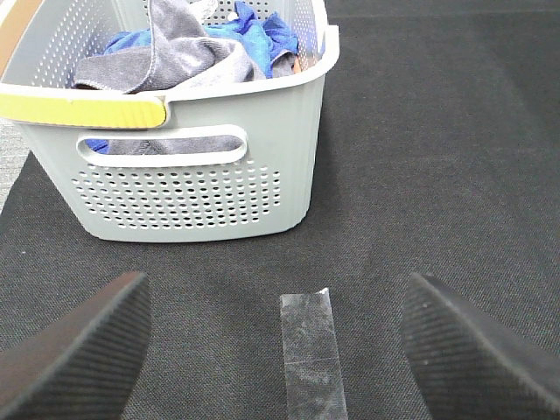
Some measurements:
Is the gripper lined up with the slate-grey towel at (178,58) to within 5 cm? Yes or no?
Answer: No
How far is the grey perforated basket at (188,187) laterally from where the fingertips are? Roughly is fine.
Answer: 7 cm to the left
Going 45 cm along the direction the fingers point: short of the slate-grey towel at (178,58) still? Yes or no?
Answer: No
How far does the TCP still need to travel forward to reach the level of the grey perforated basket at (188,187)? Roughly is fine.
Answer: 24 cm
